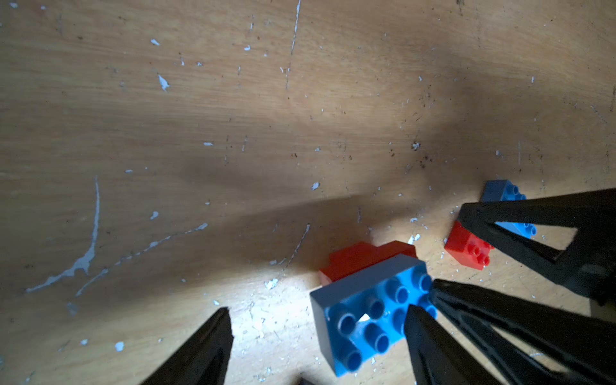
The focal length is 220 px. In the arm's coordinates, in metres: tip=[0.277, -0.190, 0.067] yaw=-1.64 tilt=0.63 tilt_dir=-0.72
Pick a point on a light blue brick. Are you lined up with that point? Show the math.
Light blue brick: pixel (377, 292)
Spot straight below the gripper: (279, 274)
Gap right in the image ≈ 0.039 m
Gap up in the image ≈ 0.002 m
Image right, in the arm's axes = (cos(yaw), sin(yaw)) = (cos(-1.64), sin(-1.64)) = (-0.069, -0.998)
Image up, in the arm's axes = (-sin(yaw), cos(yaw)) = (0.998, -0.069)
Move = gap right × image right + gap up × image up = 0.039 × (-0.069, -0.998) + 0.002 × (0.998, -0.069) = (-0.001, -0.039) m
Target = tip + move = (0.277, -0.190) + (-0.001, -0.039) = (0.276, -0.229) m
Distance to move = √((-0.001)² + (-0.039)²) = 0.039 m
Lined up (within 0.02 m)? 0.039 ≥ 0.02, so no
